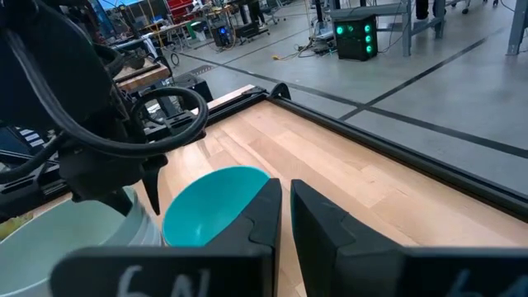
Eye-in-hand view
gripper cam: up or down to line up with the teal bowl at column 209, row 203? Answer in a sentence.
Move the hand down.
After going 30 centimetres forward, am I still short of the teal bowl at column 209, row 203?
No
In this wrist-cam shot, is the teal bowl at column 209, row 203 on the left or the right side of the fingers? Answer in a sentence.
That's left.
